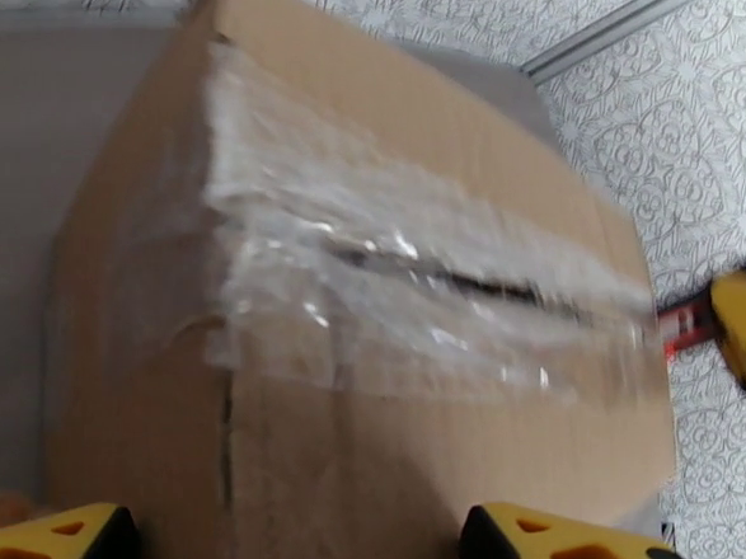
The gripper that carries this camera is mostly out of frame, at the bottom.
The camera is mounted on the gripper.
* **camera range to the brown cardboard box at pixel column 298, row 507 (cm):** 7.3
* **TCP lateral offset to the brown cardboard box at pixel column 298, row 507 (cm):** left: 0.2
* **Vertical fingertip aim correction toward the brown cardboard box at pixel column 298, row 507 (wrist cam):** up
